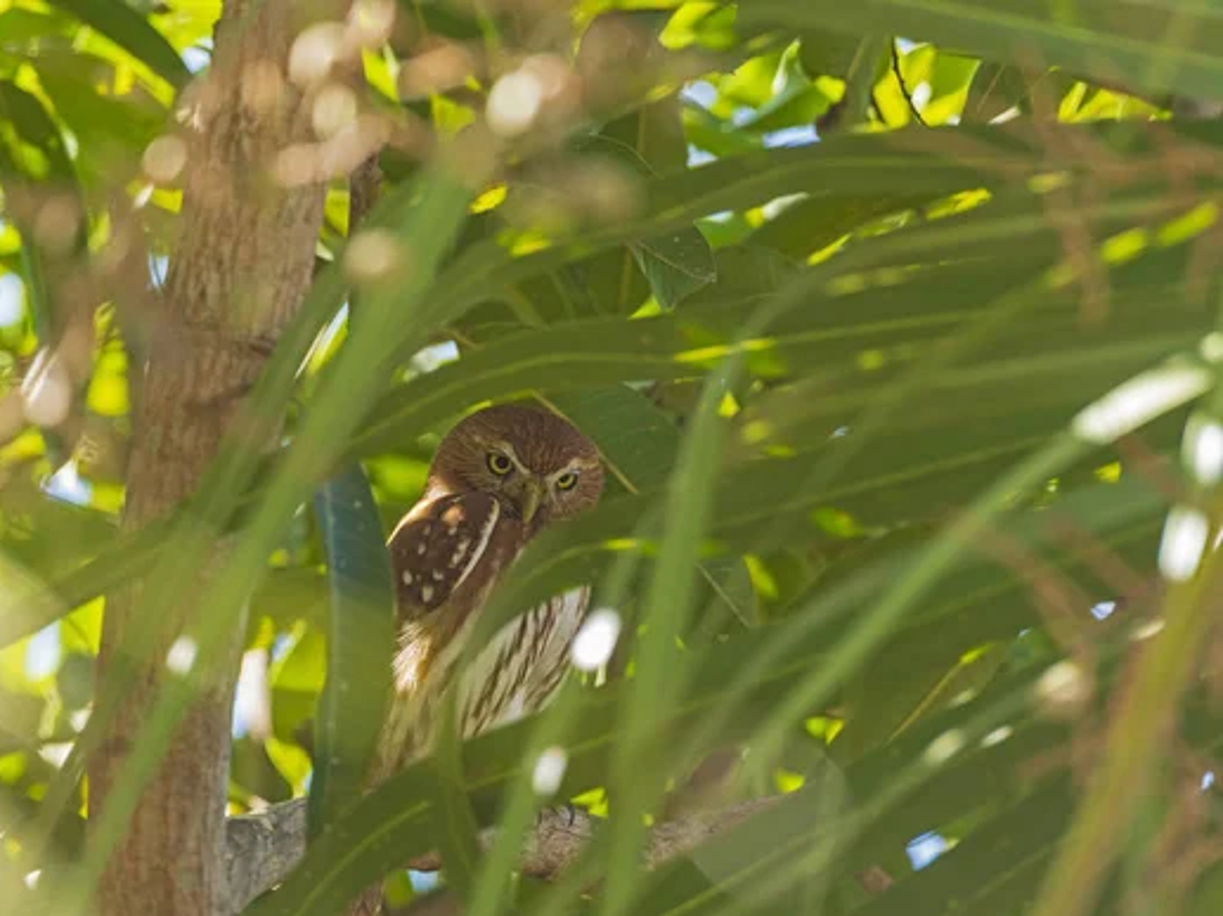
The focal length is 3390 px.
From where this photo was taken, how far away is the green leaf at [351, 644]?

I'd estimate 867 millimeters.

